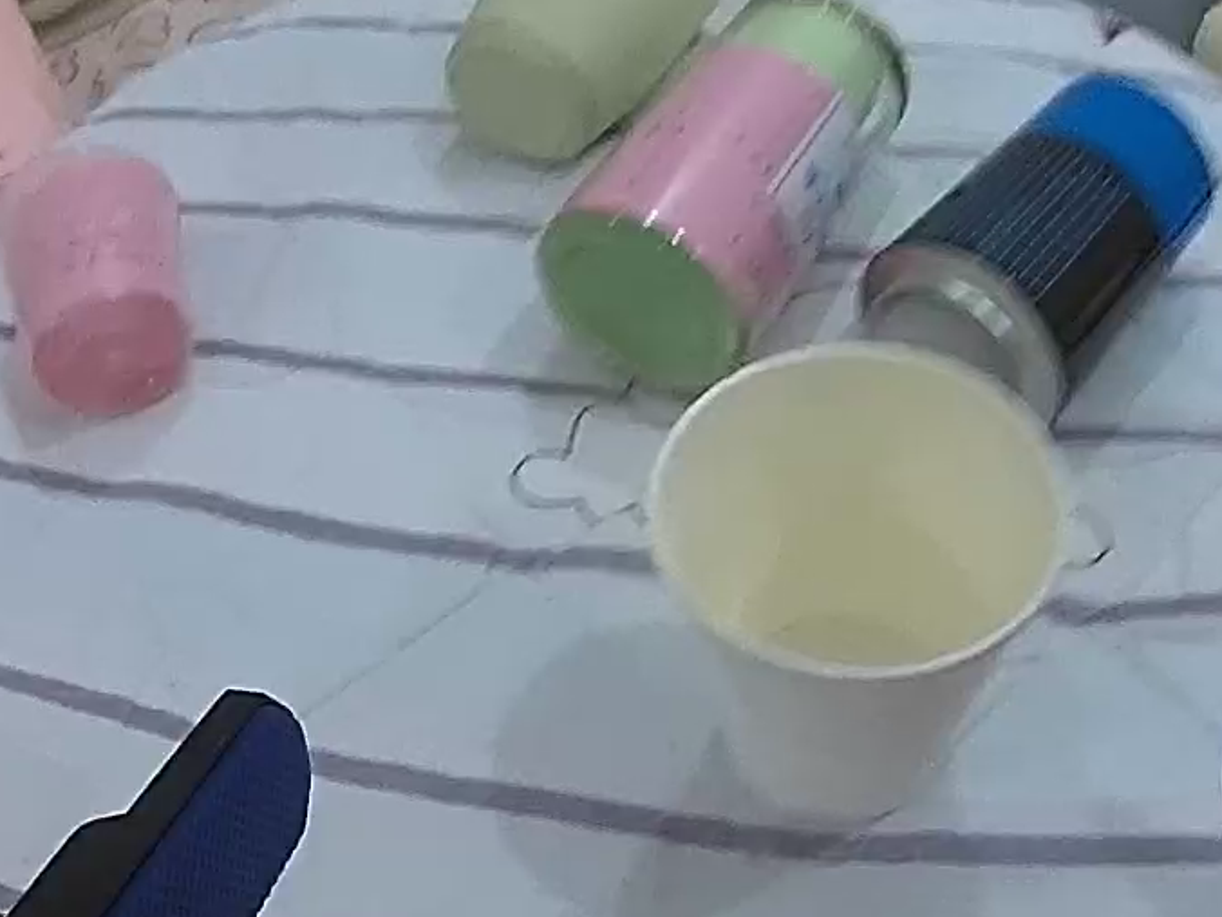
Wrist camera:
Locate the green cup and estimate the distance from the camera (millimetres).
x=588, y=38, 369 mm
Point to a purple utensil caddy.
Not in view
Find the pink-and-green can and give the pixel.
x=720, y=201
